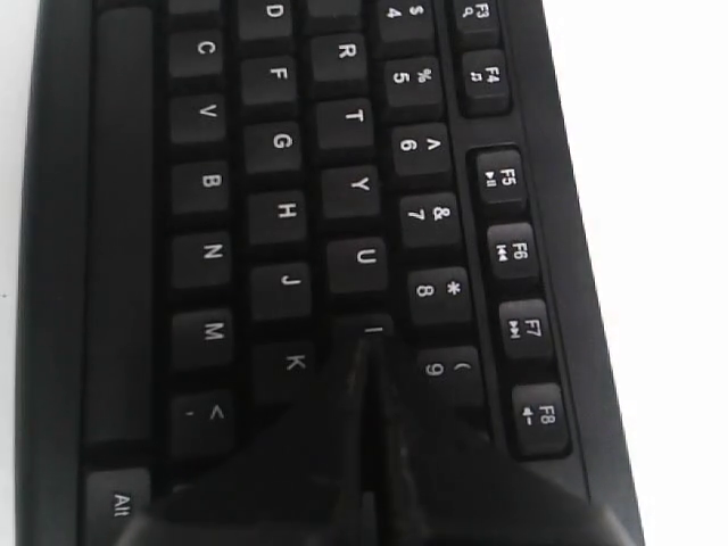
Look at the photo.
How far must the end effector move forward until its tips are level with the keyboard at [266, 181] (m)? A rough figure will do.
0.04
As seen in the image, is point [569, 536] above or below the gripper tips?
below
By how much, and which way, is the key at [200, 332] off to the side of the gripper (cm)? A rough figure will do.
left: 4
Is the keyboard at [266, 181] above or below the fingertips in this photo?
above
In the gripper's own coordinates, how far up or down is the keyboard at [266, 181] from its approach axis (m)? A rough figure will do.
up: 0.04
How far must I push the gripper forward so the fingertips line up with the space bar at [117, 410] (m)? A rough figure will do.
0.01
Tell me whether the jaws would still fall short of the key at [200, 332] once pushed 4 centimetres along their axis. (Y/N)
N
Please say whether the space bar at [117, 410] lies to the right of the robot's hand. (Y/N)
N
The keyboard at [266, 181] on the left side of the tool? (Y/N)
Y
